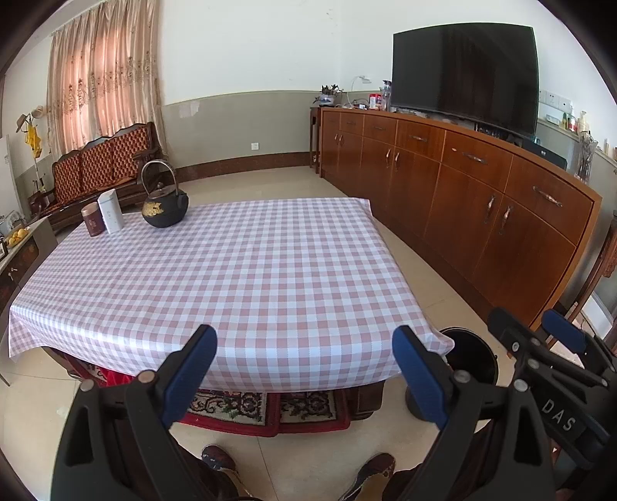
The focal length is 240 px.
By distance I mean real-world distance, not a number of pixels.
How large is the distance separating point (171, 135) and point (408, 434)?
10.371ft

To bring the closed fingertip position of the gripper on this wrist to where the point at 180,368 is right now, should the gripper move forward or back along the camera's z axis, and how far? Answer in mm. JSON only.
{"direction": "back", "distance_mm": 54}

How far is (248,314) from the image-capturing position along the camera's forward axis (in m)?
0.353

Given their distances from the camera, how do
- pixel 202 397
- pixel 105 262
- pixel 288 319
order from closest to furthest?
pixel 288 319, pixel 105 262, pixel 202 397

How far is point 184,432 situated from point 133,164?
2608 mm

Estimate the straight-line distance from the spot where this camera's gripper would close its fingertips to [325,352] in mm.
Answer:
200

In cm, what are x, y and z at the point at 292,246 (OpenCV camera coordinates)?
(-2.0, -3.5, 50.6)

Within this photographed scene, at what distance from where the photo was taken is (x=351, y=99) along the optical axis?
6.361 ft

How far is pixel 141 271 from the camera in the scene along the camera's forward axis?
17.25 inches

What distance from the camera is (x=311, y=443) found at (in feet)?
1.744

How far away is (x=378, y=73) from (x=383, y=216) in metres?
1.479

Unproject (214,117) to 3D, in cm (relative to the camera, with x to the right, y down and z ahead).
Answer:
(-98.4, -165.4, 219.0)

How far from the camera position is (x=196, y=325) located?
331 mm

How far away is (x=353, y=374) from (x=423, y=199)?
1115 millimetres

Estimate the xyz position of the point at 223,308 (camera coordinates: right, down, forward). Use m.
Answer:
(-0.126, 0.074, 0.363)

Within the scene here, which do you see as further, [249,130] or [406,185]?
[249,130]

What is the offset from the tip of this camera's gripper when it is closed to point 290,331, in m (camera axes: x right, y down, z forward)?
(-0.016, 0.064, 0.197)

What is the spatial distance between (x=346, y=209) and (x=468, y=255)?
28.01 inches

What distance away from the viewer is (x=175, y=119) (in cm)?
204.5

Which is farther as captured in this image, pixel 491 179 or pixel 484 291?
pixel 484 291

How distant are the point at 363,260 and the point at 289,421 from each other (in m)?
0.446

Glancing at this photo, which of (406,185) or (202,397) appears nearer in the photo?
(202,397)

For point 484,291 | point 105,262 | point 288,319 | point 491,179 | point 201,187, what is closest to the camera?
point 288,319

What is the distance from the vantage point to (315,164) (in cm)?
255.8

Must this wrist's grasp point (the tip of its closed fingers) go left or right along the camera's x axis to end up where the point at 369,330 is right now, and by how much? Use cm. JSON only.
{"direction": "right", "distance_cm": 10.0}

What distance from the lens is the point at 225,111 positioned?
218.5 centimetres

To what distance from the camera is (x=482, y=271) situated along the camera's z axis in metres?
0.834
